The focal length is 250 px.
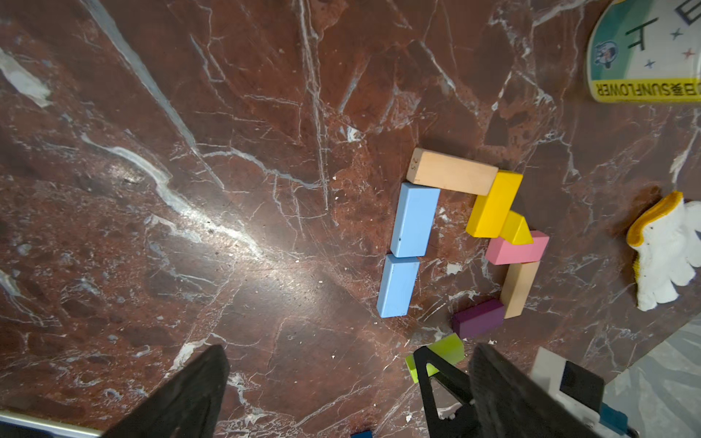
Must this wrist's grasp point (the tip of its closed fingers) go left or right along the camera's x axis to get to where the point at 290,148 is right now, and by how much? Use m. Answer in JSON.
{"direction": "left", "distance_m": 0.042}

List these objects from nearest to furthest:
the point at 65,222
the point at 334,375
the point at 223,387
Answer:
the point at 223,387
the point at 65,222
the point at 334,375

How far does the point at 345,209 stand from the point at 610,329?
526 mm

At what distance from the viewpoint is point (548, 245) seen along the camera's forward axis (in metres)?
0.287

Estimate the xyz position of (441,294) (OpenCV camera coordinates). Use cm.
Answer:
(10.3, 7.9, 27.4)

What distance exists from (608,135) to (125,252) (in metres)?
0.432

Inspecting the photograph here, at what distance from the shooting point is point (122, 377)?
213 millimetres

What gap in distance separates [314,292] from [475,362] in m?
0.159

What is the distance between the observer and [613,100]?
0.679ft

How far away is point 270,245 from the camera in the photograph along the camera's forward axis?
0.199 meters

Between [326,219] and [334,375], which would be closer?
[326,219]

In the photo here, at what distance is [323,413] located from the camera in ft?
1.006

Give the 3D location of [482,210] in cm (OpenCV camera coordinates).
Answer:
(12.1, -0.6, 22.3)

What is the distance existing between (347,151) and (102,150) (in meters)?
0.153

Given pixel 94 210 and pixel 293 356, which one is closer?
pixel 94 210

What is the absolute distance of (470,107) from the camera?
0.643ft

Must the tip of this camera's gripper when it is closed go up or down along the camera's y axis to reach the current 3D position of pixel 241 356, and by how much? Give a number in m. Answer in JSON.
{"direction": "down", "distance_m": 0.075}

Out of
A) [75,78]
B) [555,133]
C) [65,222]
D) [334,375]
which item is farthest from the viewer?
[334,375]

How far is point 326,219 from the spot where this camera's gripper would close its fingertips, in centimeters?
12.0

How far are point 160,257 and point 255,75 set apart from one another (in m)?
0.140

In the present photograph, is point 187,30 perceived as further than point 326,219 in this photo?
No

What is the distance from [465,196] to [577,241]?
0.188 m

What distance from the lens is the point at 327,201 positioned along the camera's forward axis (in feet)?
0.646

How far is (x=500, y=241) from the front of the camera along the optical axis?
0.809ft

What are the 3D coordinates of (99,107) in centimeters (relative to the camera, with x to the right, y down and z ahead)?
(-14.2, -5.9, 14.0)

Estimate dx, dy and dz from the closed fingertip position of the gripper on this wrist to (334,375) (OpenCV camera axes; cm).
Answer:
(-1.7, 11.8, 18.7)

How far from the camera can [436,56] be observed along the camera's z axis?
0.174 meters
